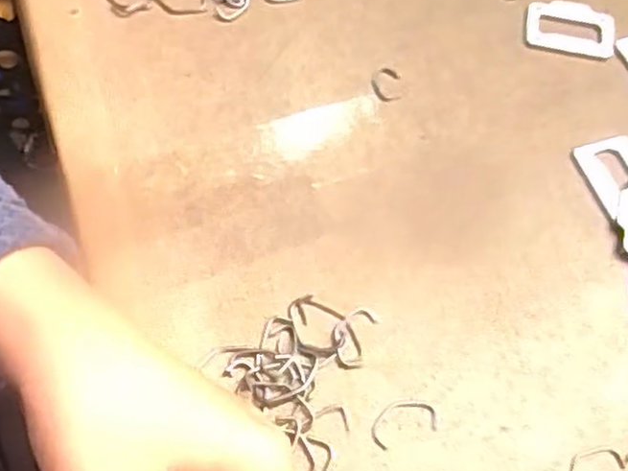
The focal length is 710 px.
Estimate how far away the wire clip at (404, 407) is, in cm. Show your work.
Edge pixels: (371, 436), (434, 409)
Physical size ~ 3.1 cm
Size in pixels = sqrt((434 - 371)**2 + (436 - 409)**2) = 69 px
Depth = focal length * physical size / size in pixels = 710 * 3.1 / 69 = 31.9 cm
